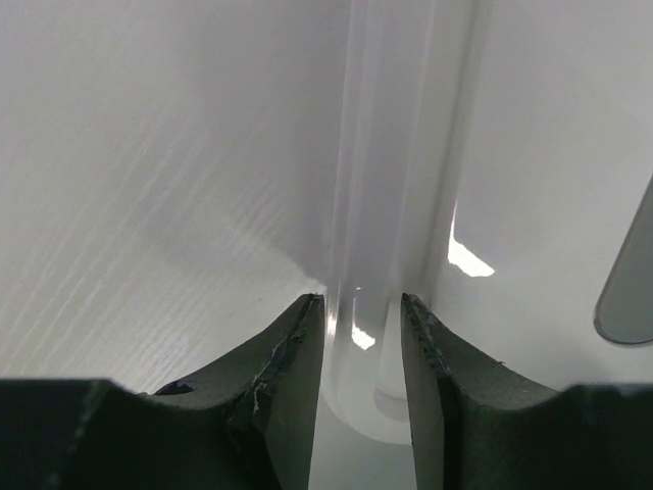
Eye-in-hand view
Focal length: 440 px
Depth-wise, of the spot at pixel (94, 353) and the spot at pixel (519, 132), the nearer is the spot at pixel (519, 132).
Seen from the camera, the spot at pixel (87, 346) lies at a depth of 0.188 metres.
Along the optical axis, the spot at pixel (237, 170) is offset behind the spot at pixel (386, 30) by 0.022 metres.
From where the picture was taken, the spot at pixel (89, 79) is about 0.142 metres away.
The distance between the lens and the spot at pixel (363, 383) is 0.192 metres.
